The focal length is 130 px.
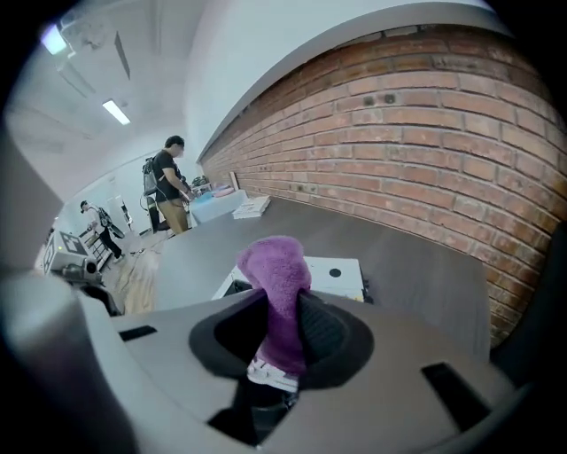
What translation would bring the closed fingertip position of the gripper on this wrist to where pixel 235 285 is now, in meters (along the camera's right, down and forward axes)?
(-0.082, 0.066, 0.130)

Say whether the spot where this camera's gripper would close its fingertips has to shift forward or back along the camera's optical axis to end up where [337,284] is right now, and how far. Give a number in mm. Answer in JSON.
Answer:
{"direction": "forward", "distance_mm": 100}

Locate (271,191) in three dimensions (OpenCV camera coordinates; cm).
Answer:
(-7.8, -25.6, 100.9)

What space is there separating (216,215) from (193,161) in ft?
10.28

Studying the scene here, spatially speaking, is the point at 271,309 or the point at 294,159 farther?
the point at 294,159

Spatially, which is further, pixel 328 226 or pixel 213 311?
pixel 328 226

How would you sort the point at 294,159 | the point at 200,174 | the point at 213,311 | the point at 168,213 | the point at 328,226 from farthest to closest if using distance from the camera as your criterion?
the point at 200,174 > the point at 168,213 > the point at 294,159 > the point at 328,226 > the point at 213,311

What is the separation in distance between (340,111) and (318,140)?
158 millimetres

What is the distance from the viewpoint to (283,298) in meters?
0.09

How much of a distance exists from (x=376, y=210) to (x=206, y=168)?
3.40 m

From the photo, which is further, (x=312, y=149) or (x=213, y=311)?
(x=312, y=149)

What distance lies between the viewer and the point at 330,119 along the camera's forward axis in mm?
440

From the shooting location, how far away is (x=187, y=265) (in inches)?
17.36

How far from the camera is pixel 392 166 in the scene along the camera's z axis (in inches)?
13.66

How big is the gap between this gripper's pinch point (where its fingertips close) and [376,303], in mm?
266

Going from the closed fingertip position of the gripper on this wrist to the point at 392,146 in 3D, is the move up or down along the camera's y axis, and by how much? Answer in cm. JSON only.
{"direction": "up", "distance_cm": 30.2}

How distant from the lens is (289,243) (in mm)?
109

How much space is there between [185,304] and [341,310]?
41.5cm

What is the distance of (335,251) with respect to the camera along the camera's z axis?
39.0cm

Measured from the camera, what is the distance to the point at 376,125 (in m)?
0.33

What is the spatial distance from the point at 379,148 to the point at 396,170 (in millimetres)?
93

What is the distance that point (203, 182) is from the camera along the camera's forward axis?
3166mm

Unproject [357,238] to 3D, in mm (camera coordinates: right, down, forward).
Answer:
(257, 50, 417)

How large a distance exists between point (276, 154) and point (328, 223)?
0.56m

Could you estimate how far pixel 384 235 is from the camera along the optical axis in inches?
15.73

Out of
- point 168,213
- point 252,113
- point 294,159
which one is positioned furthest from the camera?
point 168,213

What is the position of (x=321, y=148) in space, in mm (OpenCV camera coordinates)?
(176, -338, 538)
